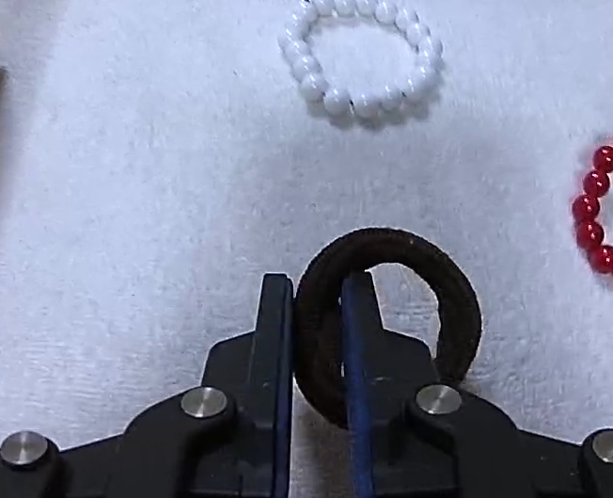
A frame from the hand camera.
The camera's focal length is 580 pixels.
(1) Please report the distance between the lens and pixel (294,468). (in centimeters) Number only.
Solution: 14.2
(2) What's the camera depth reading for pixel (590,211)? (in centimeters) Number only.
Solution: 17.7
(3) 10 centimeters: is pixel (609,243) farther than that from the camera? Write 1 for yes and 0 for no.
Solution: 1
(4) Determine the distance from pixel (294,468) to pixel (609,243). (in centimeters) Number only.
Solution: 12.4
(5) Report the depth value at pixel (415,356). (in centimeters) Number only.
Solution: 9.7
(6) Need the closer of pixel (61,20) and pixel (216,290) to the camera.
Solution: pixel (216,290)
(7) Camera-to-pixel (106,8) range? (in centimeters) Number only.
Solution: 22.2
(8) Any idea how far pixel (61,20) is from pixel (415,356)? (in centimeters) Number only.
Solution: 20.7
